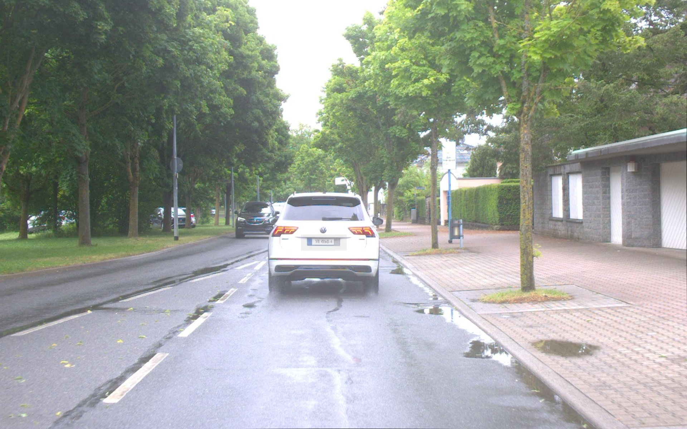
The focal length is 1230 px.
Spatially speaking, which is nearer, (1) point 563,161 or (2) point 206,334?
(2) point 206,334

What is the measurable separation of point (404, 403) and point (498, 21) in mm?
10875

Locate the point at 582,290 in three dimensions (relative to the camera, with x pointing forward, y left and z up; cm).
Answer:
(1911, -377, -124)

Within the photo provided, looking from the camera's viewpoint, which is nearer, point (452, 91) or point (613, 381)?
point (613, 381)

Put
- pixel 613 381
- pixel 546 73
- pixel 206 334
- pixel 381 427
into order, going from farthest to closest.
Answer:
1. pixel 546 73
2. pixel 206 334
3. pixel 613 381
4. pixel 381 427

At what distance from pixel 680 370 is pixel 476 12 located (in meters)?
8.45

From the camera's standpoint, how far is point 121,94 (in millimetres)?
44433

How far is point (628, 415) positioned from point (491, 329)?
5870 mm

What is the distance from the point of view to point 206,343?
12.9 metres

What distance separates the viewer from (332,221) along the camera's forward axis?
18964mm

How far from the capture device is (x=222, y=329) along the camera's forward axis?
14.1 meters

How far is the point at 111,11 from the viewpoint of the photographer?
27117 millimetres

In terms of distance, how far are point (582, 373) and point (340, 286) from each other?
8.62 meters

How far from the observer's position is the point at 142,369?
10842mm

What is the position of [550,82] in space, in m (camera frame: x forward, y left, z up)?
(17.79, -3.03, 1.85)

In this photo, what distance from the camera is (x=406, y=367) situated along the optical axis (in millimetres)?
11146

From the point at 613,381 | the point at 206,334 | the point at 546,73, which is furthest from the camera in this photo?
the point at 546,73

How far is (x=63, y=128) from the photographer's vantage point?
38202 mm

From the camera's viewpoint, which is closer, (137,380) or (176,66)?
(137,380)

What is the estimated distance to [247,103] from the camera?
6002 centimetres

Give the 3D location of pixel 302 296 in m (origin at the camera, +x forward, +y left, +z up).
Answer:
(18.92, 0.59, -1.33)

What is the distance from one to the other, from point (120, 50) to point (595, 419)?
25172mm

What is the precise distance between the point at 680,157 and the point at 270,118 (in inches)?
1239
